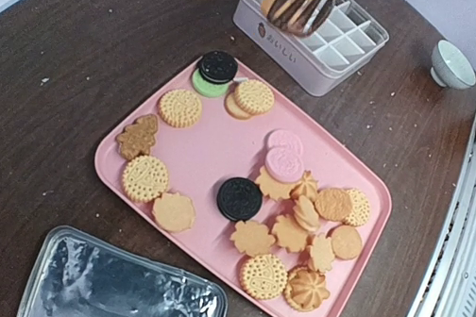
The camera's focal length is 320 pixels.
Scanning the photo from top to bottom, do you reach the tan flower cookie near (292, 236) after the brown cookie near (136, 140)?
(1) no
(2) yes
Answer: (2)
Does moving the brown cookie near (136, 140) to the image centre require decreasing its x-coordinate?
(1) no
(2) yes
Answer: (1)
Which way in the image would the round tan cookie near (144, 177) need to slide to cover the tan flower cookie near (292, 236), left or right?
(1) left
(2) right
Answer: (2)
With pixel x growing to the right, is the x of the brown cookie near (136, 140) minus the x of the tan flower cookie near (292, 236) negative or positive?
(1) positive
(2) negative
Answer: (2)
